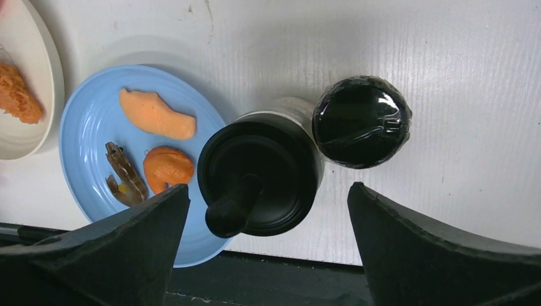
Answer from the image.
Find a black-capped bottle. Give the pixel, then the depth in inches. 362,121, 5 inches
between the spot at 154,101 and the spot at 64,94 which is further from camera The spot at 64,94.
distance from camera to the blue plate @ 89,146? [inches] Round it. ~11 inches.
